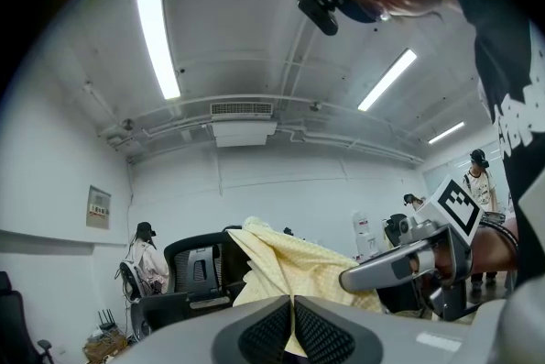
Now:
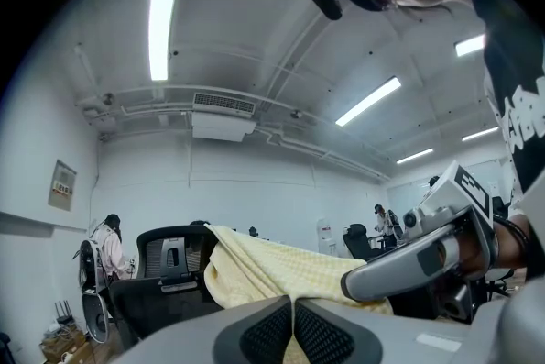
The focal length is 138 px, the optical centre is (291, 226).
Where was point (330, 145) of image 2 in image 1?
[356, 133]
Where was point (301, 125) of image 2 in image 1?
[323, 117]
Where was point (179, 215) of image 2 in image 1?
[213, 222]
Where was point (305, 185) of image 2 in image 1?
[336, 179]
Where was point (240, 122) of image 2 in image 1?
[260, 125]
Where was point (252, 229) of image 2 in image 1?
[286, 230]
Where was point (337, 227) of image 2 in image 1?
[375, 220]
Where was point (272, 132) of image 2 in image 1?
[294, 129]
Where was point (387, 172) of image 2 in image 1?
[421, 154]
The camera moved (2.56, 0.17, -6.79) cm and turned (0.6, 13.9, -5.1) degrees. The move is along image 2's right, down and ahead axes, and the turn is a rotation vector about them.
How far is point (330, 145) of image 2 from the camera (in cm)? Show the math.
Match in image 1: (356, 133)
Lens distortion: too large to triangulate
Depth by eye ≈ 331.4 cm
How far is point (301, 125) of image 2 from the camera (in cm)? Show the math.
Match in image 1: (323, 117)
Lens distortion: too large to triangulate
Depth by eye ≈ 256.7 cm
